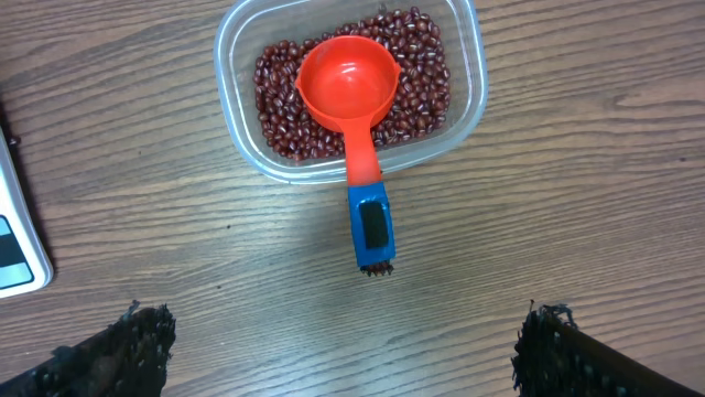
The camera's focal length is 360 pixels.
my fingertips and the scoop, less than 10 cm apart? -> No
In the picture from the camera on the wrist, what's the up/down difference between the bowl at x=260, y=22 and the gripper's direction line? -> Up 7.8 cm
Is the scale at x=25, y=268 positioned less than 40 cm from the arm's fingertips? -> Yes
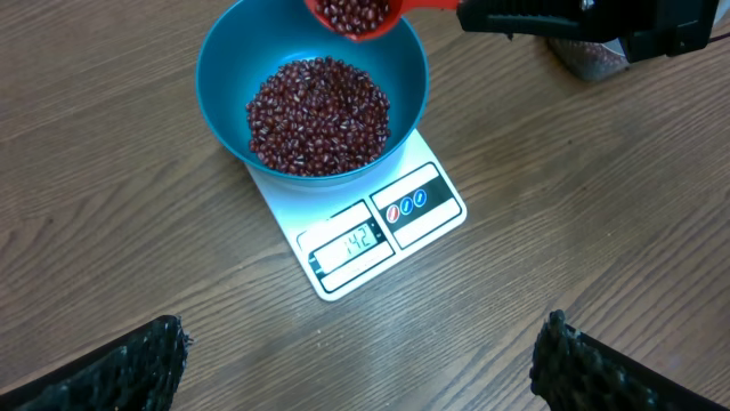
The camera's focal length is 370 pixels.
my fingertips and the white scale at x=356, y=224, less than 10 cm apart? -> No
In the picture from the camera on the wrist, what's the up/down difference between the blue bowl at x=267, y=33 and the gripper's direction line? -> Up 6.6 cm
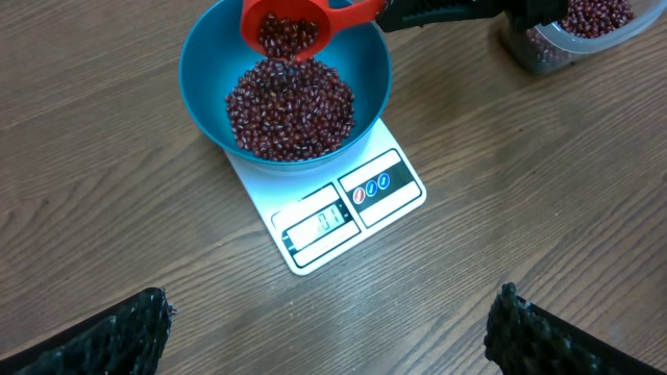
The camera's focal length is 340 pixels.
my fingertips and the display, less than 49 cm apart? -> Yes
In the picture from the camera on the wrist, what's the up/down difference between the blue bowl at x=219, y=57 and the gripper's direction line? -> Up 4.4 cm
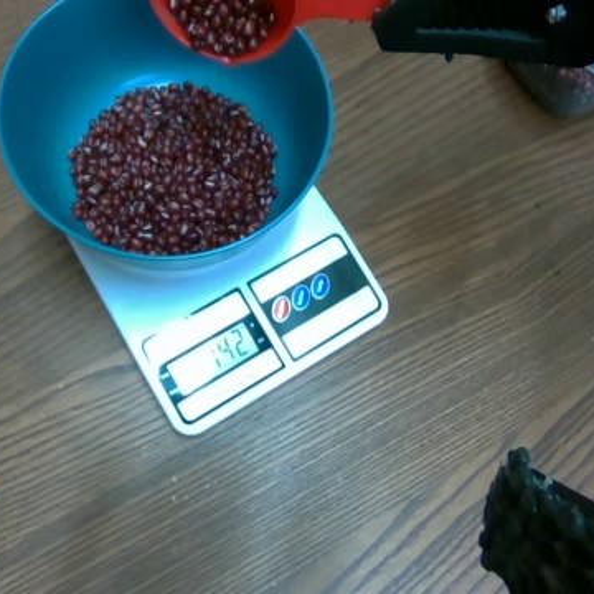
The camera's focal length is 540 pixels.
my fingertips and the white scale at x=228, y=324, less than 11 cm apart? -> No
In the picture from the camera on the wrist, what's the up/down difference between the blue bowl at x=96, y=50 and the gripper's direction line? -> Up 6.5 cm
